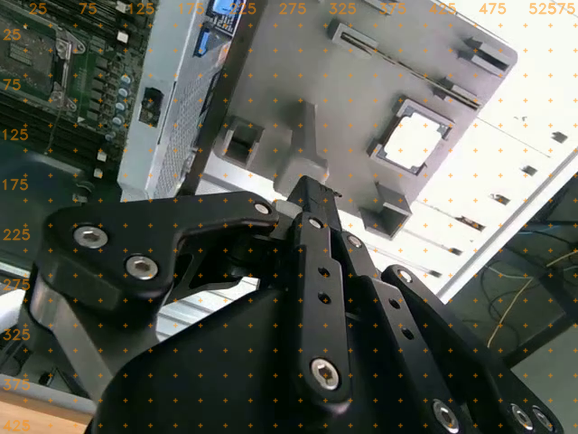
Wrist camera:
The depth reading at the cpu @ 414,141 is 33.7 cm.
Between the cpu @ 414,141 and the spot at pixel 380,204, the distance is 8.3 cm.
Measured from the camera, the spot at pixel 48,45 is 30.5 cm away.
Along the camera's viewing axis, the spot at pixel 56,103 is 33.2 cm out.
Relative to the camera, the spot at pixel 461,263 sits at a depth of 43.8 cm.
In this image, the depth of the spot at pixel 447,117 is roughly 33.7 cm.
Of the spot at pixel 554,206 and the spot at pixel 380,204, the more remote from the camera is the spot at pixel 554,206.
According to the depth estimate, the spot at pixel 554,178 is 37.2 cm from the camera.
